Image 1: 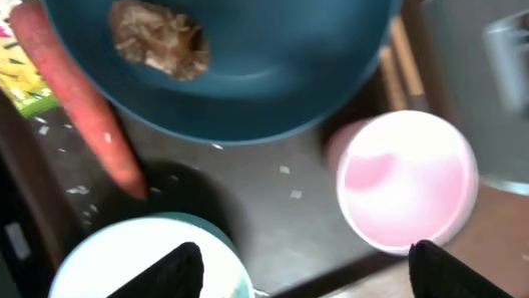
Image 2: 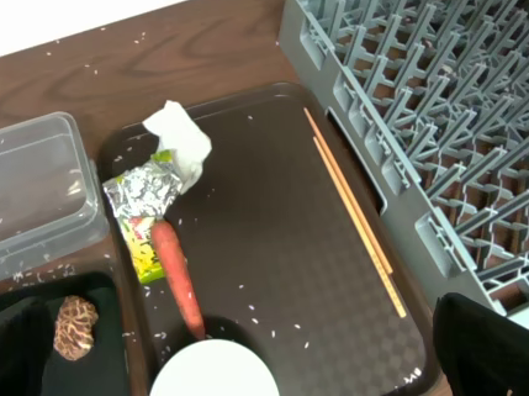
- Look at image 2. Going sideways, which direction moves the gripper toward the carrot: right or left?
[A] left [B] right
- [A] left
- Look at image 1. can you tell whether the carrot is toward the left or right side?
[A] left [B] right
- [A] left
